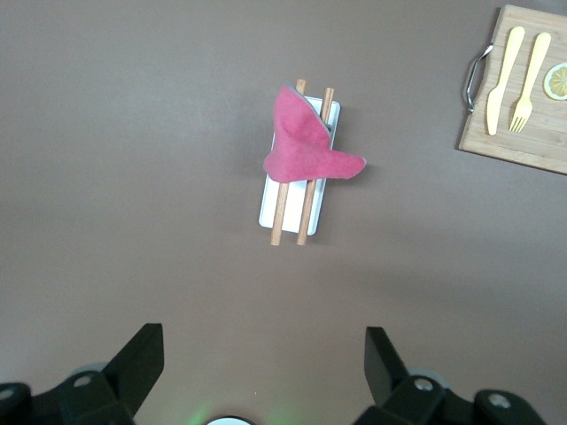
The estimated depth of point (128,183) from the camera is 25.2 inches.
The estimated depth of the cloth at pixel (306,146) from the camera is 19.3 inches.
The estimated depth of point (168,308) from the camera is 26.5 inches.
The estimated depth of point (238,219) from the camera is 25.3 inches.
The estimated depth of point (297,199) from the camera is 22.6 inches.
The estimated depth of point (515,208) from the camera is 24.3 inches.
